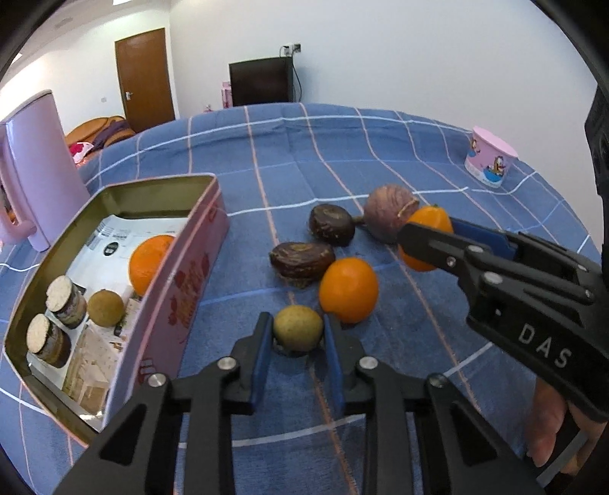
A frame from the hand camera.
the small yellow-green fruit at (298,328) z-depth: 0.108 metres
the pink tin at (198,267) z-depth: 0.144 metres
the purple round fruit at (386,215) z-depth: 0.159 metres
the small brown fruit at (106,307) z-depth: 0.115 metres
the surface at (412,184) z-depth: 0.260 metres
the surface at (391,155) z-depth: 0.319 metres
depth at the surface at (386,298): 0.149 metres
